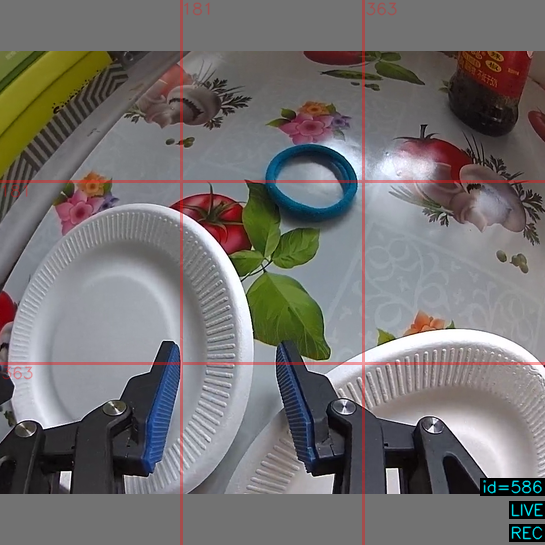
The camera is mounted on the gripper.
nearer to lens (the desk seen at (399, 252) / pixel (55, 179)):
desk seen at (399, 252)
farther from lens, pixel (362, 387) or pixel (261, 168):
pixel (261, 168)
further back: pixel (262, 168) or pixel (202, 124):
pixel (202, 124)
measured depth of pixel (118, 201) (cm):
20.0
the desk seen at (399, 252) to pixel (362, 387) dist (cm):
7.6
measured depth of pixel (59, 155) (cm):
26.2
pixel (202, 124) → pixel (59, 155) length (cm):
18.6
